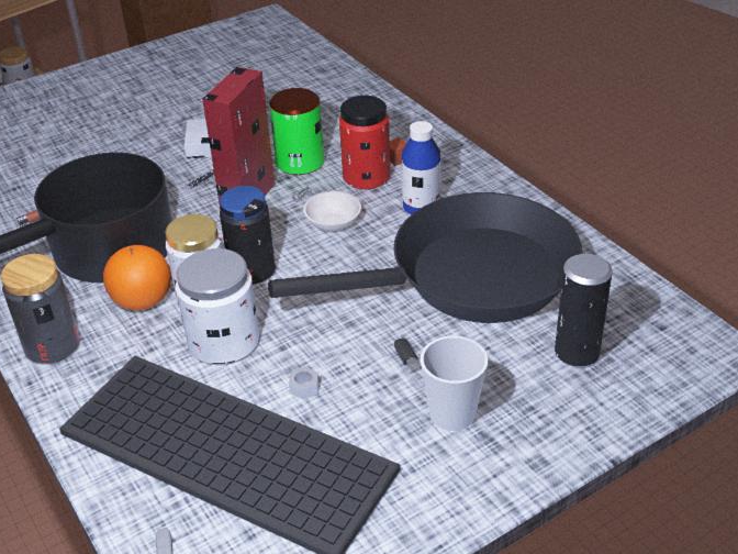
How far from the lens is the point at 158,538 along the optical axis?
1008mm

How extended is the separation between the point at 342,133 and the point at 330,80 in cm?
32.7

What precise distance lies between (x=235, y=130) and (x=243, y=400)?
0.391 metres

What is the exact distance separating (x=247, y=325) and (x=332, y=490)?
0.803 ft

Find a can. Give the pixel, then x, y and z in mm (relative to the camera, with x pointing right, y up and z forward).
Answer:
(297, 131), at (-103, 209, 1460)

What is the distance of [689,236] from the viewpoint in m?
2.770

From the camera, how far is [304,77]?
5.717ft

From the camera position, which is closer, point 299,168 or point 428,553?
point 428,553

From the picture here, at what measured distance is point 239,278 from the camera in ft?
3.780

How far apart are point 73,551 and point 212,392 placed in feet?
3.541

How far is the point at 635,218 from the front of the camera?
2.844 m

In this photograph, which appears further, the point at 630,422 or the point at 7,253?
the point at 7,253

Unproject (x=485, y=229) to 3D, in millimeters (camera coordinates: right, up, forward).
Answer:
(160, 65, 1389)

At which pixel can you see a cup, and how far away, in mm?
[454, 365], 1126 mm

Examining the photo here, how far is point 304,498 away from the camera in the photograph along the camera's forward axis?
1.032 meters

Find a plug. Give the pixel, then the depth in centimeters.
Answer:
(406, 354), 119.3 centimeters

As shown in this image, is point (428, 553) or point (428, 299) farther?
point (428, 299)

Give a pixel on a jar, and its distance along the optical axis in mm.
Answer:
(217, 306), 1146 mm

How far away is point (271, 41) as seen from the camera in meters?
1.851

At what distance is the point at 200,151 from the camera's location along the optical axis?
1550 millimetres

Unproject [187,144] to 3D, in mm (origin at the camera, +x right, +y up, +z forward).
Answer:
(-276, 201, 1541)
